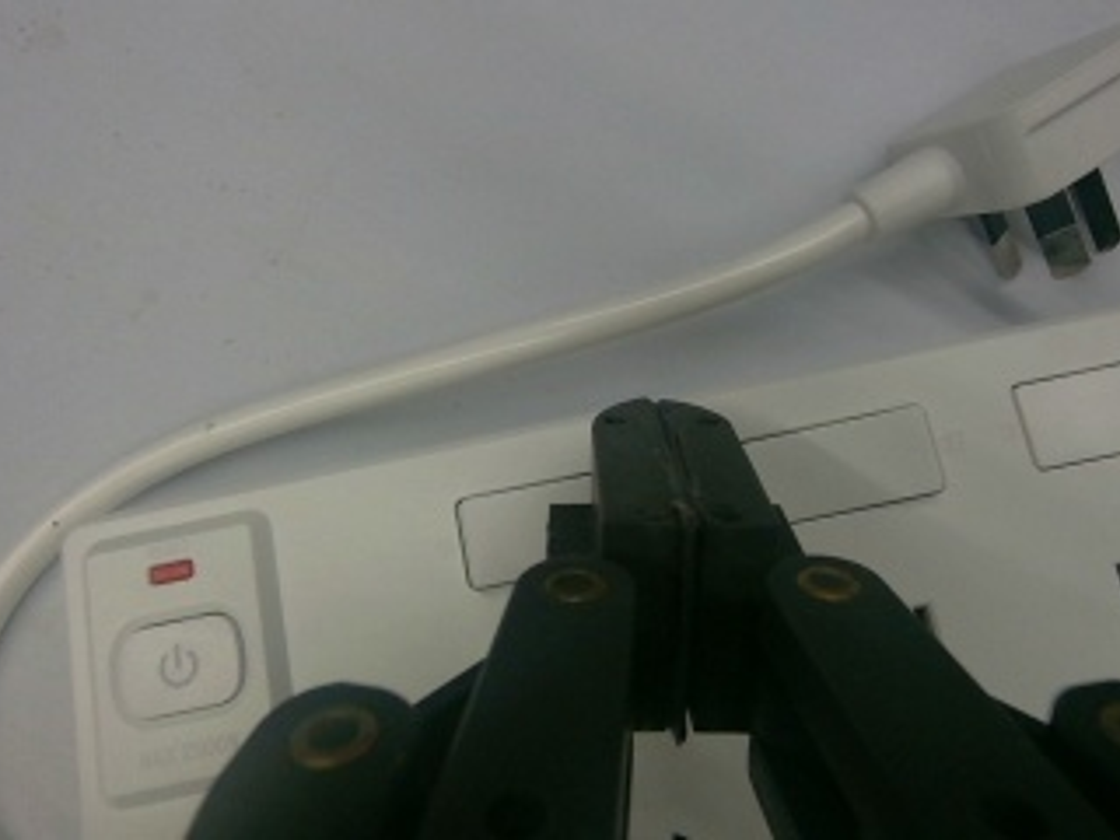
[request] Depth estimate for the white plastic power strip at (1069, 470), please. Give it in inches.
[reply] 4.4 in
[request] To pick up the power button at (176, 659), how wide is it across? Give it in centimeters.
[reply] 1.3 cm
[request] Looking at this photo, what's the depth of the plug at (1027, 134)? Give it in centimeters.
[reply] 11.2 cm
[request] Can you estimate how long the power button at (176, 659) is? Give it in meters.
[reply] 0.019 m
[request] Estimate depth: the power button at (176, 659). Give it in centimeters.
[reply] 11.2 cm
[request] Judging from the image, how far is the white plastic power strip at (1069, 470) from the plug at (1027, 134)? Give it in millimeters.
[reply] 50 mm
